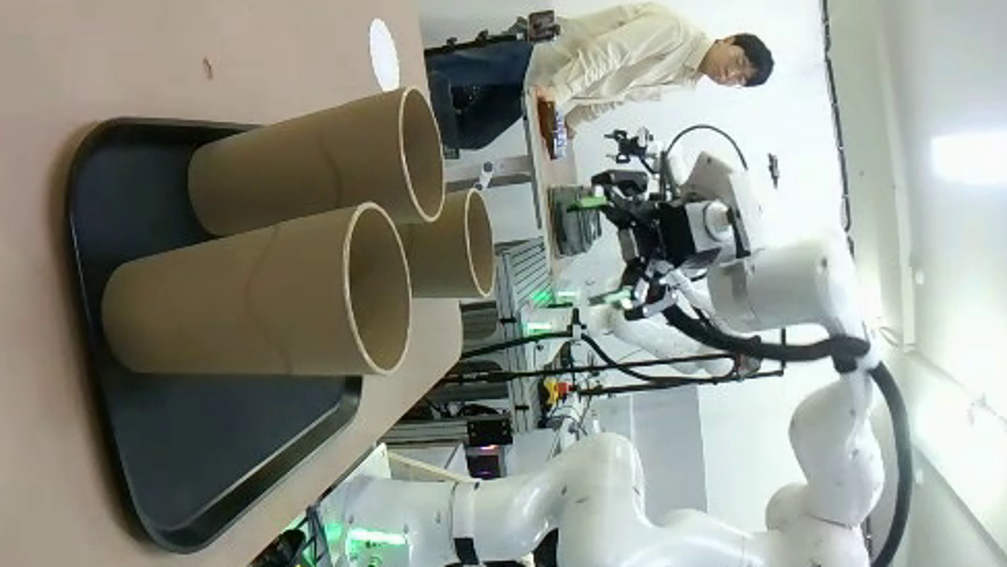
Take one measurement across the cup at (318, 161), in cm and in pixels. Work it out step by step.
Physical size ≈ 16.9 cm
Endpoints: (189, 171), (441, 153)
Size in pixels = √((441 − 189)² + (171 − 153)²) = 253 px
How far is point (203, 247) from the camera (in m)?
0.372
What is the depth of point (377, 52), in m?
0.875
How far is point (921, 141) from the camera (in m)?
3.150
